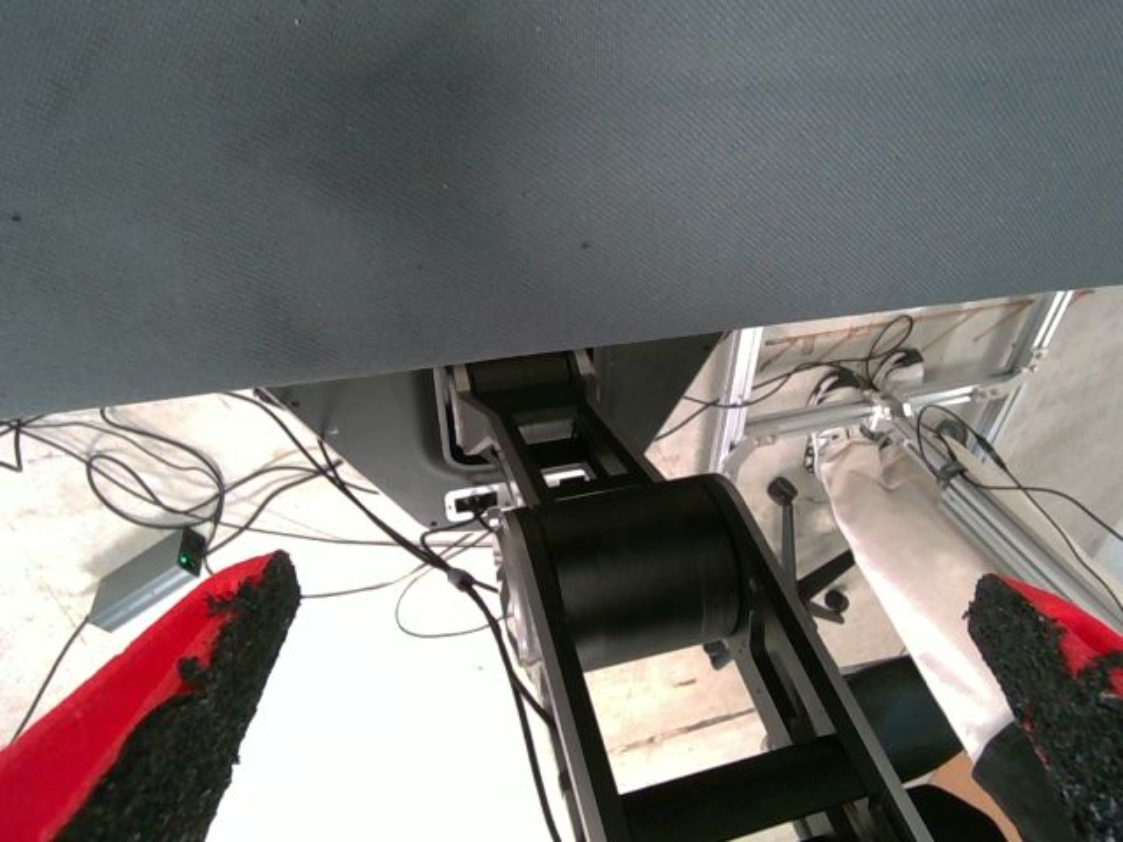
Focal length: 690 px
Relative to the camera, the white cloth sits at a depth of 119.1 cm.
